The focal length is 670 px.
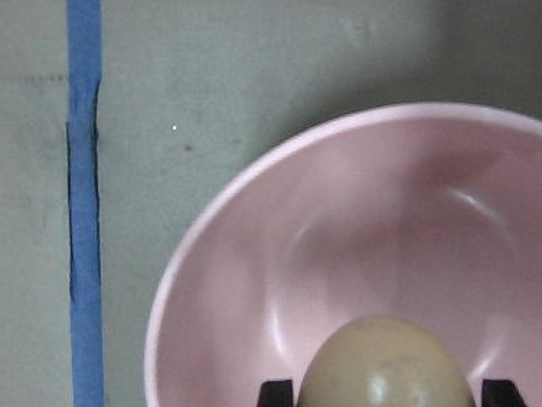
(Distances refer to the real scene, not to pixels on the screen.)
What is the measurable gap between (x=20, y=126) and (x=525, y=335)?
16.5 cm

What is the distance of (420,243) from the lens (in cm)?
19.8

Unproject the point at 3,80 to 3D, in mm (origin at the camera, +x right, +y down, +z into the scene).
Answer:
(-79, -37, 205)

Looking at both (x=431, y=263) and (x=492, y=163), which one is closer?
(x=492, y=163)

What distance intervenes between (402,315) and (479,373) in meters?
0.030

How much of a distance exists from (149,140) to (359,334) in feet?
0.300

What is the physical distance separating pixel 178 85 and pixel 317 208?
56mm

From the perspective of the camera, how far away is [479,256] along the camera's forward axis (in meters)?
0.196

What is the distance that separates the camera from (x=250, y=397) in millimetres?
196

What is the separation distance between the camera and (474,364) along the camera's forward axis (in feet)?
0.670

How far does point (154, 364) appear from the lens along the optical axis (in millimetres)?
164

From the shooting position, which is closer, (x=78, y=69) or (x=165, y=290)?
(x=165, y=290)

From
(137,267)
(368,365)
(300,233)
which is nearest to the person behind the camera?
(368,365)

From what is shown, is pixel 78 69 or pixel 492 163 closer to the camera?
pixel 492 163

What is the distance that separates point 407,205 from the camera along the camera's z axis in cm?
19.3

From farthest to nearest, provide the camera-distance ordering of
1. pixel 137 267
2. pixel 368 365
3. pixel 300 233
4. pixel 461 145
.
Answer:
pixel 137 267 > pixel 300 233 > pixel 461 145 > pixel 368 365

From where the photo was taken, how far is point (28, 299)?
22.3 cm

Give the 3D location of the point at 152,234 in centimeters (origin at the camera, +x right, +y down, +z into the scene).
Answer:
(-3.7, 1.0, 21.3)

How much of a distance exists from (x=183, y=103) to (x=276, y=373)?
86 mm

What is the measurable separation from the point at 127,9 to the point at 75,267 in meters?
0.082

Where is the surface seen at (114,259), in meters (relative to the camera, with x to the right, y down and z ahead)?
(-0.049, 0.017, 0.216)

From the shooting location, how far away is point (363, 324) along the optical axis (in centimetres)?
15.6

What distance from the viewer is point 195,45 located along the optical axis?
0.647 feet
